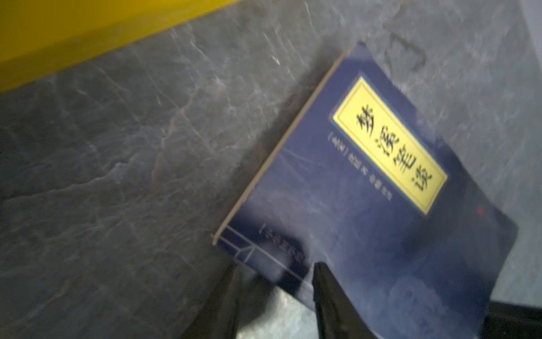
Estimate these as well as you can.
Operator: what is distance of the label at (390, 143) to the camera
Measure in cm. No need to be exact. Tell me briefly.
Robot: Somewhere near 12 cm.
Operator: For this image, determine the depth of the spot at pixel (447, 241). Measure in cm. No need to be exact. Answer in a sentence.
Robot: It's roughly 13 cm from the lens.
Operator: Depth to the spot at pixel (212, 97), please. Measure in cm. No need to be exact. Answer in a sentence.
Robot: The depth is 10 cm.
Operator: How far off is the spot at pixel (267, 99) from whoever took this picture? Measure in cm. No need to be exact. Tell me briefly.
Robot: About 11 cm.
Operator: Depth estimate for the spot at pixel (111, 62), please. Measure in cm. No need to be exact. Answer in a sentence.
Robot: It's 9 cm away.
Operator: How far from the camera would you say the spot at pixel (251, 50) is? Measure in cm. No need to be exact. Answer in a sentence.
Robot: I'd say 11 cm.
